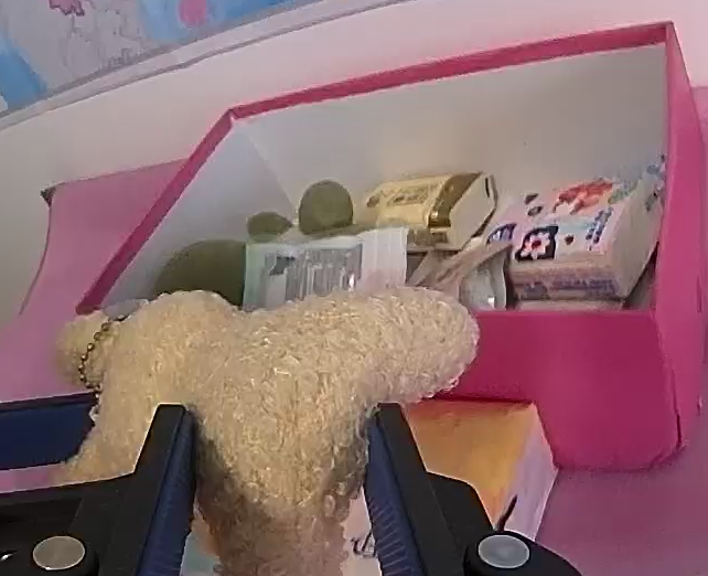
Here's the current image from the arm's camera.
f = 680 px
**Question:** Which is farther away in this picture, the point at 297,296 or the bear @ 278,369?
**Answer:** I'd go with the point at 297,296.

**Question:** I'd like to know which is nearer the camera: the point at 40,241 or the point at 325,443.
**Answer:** The point at 325,443, it seems.

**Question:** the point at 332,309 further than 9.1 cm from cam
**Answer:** yes

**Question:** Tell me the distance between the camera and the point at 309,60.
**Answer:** Roughly 43.3 cm from the viewpoint.

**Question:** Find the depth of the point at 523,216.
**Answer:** Around 28.7 cm.

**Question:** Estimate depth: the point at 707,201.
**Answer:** Roughly 31.0 cm.

